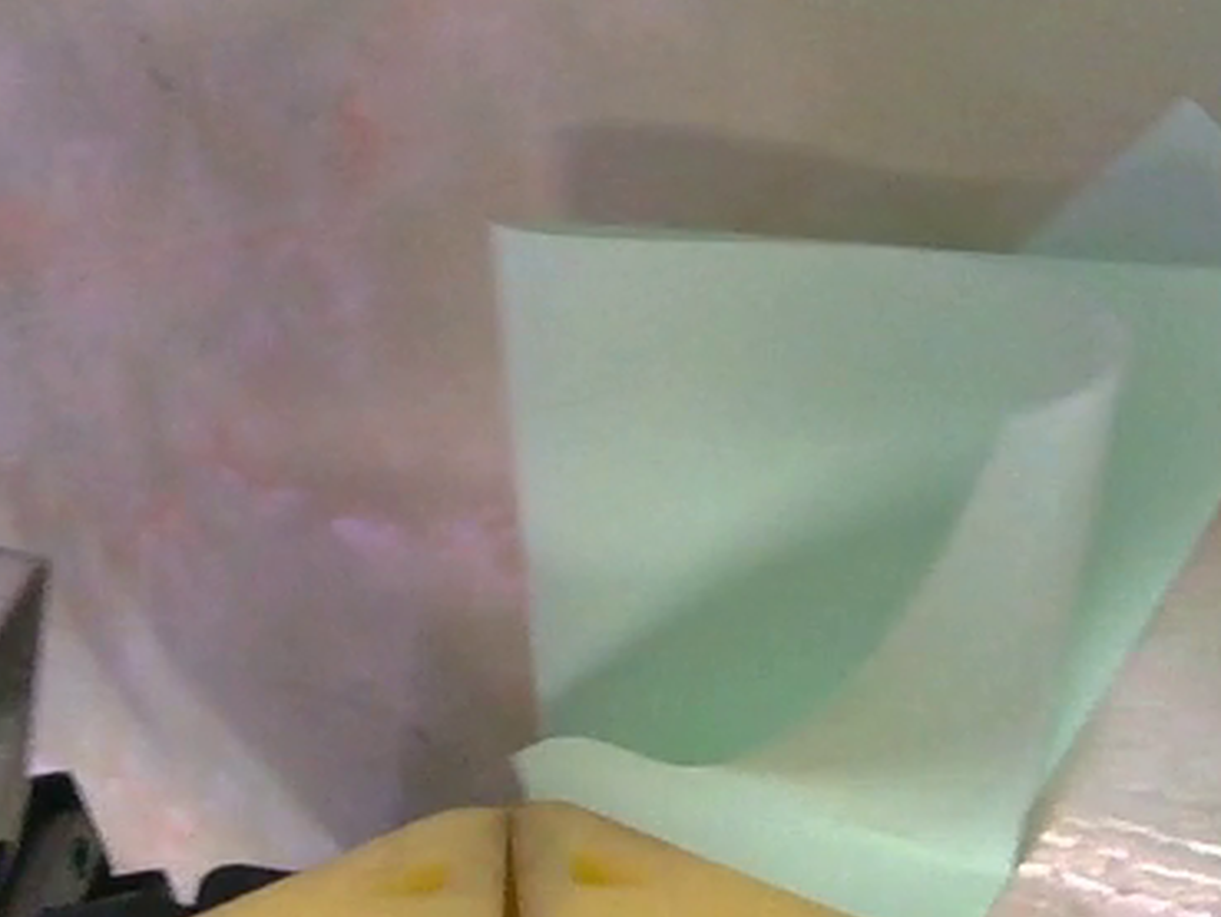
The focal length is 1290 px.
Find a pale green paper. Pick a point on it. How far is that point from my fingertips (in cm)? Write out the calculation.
Where the fingertips would meet: pixel (509, 867), depth ≈ 9.3 cm
Pale green paper: pixel (861, 501), depth ≈ 12.6 cm
Forward = object depth - fingertip depth = 12.6 - 9.3 = 3.3 cm
Right of the fingertips ≈ 3.5 cm
Down from the fingertips ≈ -2.3 cm
Total distance = sqrt(forward^2 + right^2 + down^2) = sqrt(3.3^2 + 3.5^2 + (-2.3)^2) = 5.3 cm
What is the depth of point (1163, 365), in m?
0.106
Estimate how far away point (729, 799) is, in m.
0.145
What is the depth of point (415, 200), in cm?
17.0
